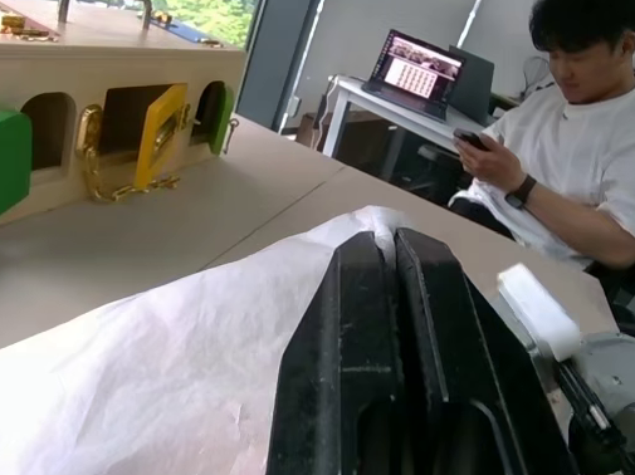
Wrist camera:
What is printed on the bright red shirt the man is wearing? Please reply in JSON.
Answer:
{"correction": "The man's shirt is white, not red", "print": "none visible"}
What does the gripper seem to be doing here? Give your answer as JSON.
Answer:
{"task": "gripping or handling a thin white cloth-like sheet on the table"}
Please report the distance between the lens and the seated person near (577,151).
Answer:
approximately 94.2 centimeters
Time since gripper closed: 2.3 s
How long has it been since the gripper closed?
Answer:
It has been 2.3 s since the gripper closed.
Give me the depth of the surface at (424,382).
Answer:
approximately 6.0 centimeters
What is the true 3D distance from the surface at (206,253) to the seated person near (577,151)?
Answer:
approximately 82.3 centimeters
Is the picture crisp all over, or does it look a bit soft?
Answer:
It looks a bit soft, with fine details smeared in places.
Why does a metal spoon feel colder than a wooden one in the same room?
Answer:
Metal conducts heat away from your hand faster than wood does, so it feels colder.
